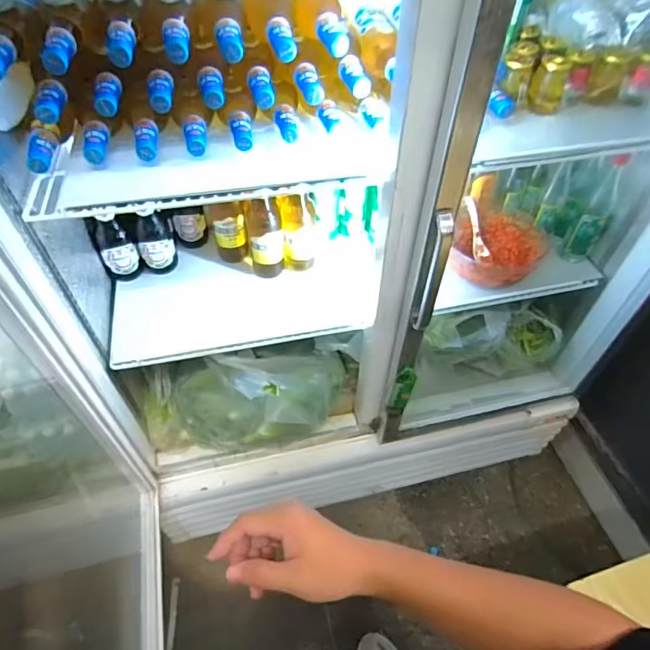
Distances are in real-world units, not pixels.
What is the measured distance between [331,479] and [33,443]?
0.929 meters

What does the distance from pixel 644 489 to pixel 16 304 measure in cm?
153.1

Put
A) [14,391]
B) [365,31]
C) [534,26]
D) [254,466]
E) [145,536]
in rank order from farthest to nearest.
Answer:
1. [14,391]
2. [254,466]
3. [145,536]
4. [534,26]
5. [365,31]

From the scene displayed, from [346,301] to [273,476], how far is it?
1.624 feet

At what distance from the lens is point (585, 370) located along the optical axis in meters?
1.162

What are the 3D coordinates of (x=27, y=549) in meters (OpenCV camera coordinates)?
(-0.840, 0.633, 1.297)

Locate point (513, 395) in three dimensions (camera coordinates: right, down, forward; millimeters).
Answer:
(527, 196, 1282)

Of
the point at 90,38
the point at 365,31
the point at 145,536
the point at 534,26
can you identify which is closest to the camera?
the point at 90,38

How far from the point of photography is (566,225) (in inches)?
40.49

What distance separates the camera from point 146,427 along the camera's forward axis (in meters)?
1.061

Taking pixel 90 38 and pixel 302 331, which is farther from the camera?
pixel 302 331

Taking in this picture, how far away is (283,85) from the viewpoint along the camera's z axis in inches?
29.65

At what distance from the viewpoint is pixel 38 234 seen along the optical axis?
0.682m

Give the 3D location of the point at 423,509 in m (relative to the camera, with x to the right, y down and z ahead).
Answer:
(0.314, 0.587, 1.459)

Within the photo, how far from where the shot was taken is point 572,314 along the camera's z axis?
1145 millimetres

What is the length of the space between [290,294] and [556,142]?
59.9 centimetres

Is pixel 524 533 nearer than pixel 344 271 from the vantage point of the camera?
No

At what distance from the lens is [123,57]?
0.587 metres

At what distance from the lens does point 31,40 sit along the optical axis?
62.5cm

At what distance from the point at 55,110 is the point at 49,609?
132.2cm

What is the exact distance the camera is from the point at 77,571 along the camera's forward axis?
4.448 feet

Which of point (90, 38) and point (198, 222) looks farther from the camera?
point (198, 222)

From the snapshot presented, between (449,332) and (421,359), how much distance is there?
186 millimetres
